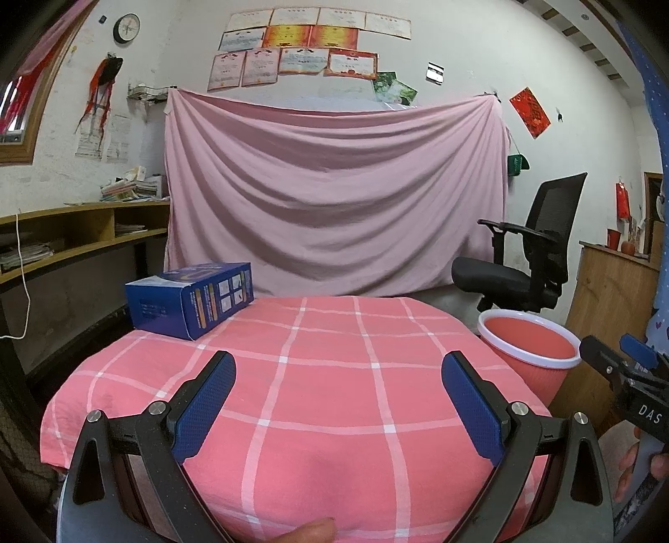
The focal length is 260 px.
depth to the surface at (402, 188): 45.4 inches.
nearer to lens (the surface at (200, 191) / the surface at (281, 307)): The surface at (281, 307).
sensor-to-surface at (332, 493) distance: 4.9 inches.
